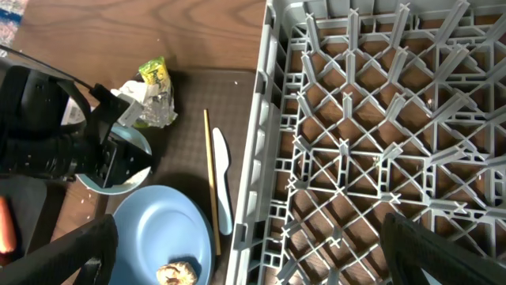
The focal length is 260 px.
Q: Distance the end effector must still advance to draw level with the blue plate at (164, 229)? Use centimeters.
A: The blue plate at (164, 229) is 26.1 centimeters ahead.
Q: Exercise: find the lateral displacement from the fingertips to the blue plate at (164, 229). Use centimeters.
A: My estimate is 14.9 centimeters to the left.
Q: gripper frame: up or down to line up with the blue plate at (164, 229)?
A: It's down in the gripper's frame.
